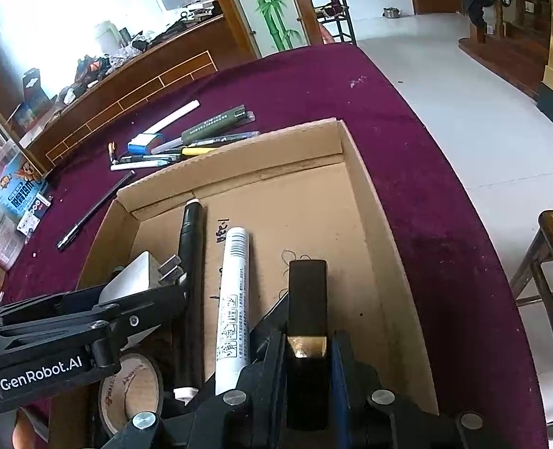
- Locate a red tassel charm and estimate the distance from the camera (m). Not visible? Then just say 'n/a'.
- n/a
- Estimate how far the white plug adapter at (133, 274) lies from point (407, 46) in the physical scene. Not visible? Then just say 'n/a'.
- They're about 3.147 metres apart.
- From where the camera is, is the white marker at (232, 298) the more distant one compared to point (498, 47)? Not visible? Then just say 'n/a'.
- No.
